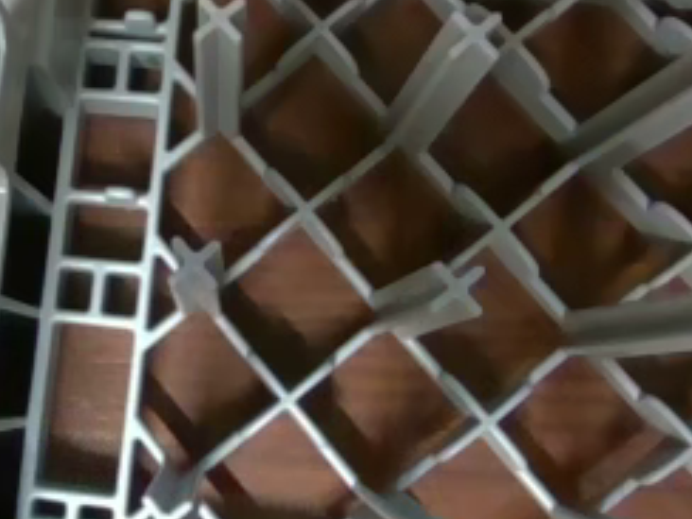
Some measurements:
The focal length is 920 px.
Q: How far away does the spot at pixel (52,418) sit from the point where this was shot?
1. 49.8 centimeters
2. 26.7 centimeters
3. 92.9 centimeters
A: 2. 26.7 centimeters
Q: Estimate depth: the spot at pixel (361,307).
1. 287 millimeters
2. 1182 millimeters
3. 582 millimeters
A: 1. 287 millimeters
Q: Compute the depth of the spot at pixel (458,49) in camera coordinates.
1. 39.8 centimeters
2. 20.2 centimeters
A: 2. 20.2 centimeters
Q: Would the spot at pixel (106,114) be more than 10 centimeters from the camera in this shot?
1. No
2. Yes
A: 2. Yes
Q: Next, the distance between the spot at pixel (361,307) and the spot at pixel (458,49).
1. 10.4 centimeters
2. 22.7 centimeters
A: 1. 10.4 centimeters
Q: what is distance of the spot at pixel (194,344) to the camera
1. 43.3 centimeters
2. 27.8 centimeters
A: 2. 27.8 centimeters
